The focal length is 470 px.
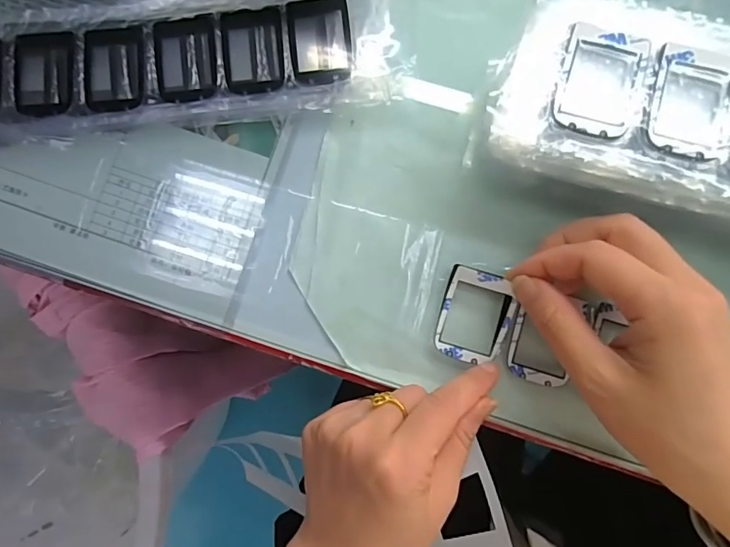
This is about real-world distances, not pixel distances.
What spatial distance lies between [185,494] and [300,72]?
38.78 inches

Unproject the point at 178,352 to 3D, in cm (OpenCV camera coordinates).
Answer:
(-20.0, 8.4, 48.3)

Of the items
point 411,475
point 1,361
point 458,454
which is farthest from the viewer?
point 1,361

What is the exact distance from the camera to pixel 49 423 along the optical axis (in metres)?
0.801

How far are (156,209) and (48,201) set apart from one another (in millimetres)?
67

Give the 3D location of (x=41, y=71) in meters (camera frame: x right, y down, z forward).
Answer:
(-0.196, -0.122, 0.261)

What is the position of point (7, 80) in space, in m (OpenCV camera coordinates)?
(-0.217, -0.116, 0.260)

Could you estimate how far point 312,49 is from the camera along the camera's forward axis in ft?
0.891

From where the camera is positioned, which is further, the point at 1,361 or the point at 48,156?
the point at 1,361

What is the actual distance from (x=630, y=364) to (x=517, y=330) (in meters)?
0.066

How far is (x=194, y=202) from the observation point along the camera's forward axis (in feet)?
0.889

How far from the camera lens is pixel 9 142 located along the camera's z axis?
262mm

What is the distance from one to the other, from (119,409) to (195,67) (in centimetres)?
34.2

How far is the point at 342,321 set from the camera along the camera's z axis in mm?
272

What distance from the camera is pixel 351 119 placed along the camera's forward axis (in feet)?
0.917

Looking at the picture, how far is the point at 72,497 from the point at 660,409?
2.899 ft

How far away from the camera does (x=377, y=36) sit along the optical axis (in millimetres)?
273

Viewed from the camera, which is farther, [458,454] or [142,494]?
[142,494]

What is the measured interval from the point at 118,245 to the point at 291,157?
116 mm

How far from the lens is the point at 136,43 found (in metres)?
0.266

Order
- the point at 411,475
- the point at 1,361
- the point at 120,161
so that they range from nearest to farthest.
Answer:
1. the point at 411,475
2. the point at 120,161
3. the point at 1,361

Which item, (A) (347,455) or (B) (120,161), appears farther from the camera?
(B) (120,161)

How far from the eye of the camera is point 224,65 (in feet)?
0.877
